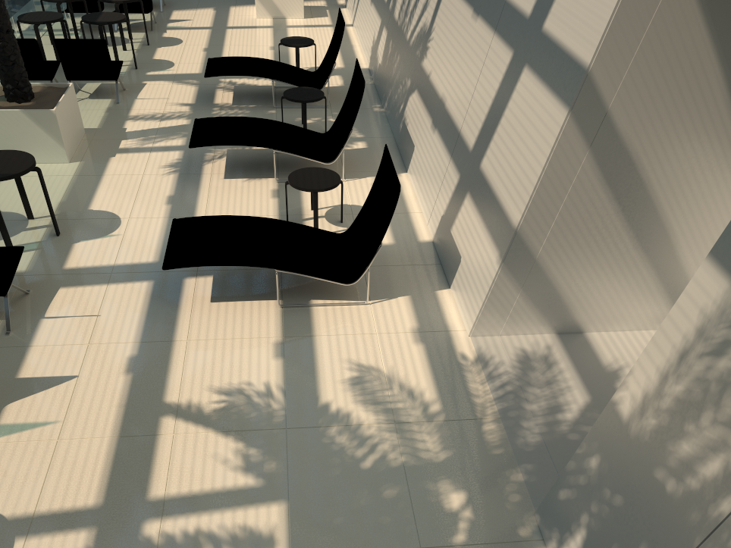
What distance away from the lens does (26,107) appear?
8.42m

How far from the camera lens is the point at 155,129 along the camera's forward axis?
9.70m

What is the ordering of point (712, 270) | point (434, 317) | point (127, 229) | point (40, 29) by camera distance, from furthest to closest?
point (40, 29) > point (127, 229) > point (434, 317) > point (712, 270)

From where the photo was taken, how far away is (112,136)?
9416mm

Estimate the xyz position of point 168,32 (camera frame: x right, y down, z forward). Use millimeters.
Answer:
(-3818, -4570, 13903)

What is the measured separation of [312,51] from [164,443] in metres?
10.0

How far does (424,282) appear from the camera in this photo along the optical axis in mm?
6595

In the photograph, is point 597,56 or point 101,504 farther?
point 597,56

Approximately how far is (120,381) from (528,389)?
3271 mm

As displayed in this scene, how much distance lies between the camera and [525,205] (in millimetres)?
5271

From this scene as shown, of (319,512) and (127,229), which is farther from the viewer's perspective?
(127,229)

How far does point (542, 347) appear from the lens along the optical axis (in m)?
5.77

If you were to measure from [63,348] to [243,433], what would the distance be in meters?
1.88

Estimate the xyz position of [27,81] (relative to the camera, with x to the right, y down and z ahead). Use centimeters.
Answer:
(-411, -229, 860)

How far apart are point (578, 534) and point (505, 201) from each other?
2860 mm

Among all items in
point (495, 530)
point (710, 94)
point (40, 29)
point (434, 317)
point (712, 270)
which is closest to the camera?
point (712, 270)

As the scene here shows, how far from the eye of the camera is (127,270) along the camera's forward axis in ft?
21.6

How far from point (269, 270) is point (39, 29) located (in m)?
9.45

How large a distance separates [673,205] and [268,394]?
3.50 metres

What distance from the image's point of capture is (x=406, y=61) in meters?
9.76

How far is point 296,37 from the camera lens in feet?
39.1

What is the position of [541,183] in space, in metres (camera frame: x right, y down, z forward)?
(1.31, -0.65, 5.16)

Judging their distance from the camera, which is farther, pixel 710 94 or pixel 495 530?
pixel 710 94
